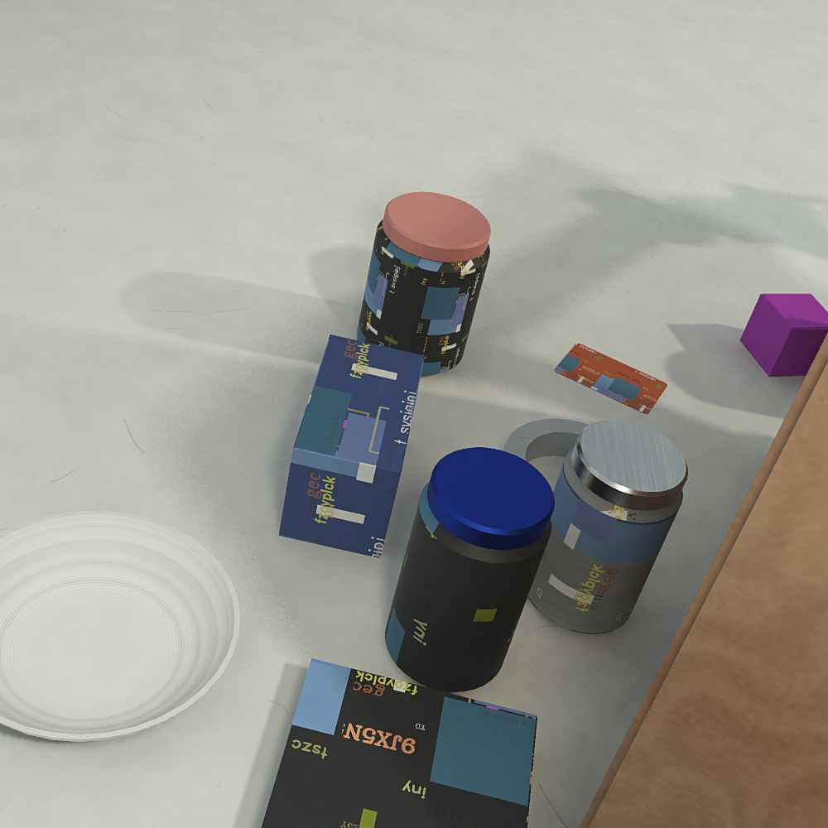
Operator: I need to know which is nearer the camera, the cube @ (786, 333) or the jar @ (608, 525).
Robot: The jar.
Operator: I need to know which is nearer the camera, the spot at pixel (498, 484) or the spot at pixel (439, 333).
Robot: The spot at pixel (498, 484).
Operator: I need to know which is nearer the camera, the spot at pixel (579, 811) or the spot at pixel (773, 303).
Robot: The spot at pixel (579, 811).
Operator: I need to know which is nearer the camera, the card @ (611, 378) or the spot at pixel (55, 7).
Robot: The card @ (611, 378).
Operator: I need to know which is nearer the camera, the spot at pixel (631, 806) or the spot at pixel (7, 446).
Robot: The spot at pixel (631, 806).
Operator: What is the true 3D distance from the jar @ (608, 525) to the card @ (611, 378)? A rough figure will do.
Robot: 31 cm.
Operator: If you measured straight from the spot at pixel (439, 333) to the cube @ (786, 333) with a ruler, what would you get? A rough figure will do.
Robot: 32 cm.
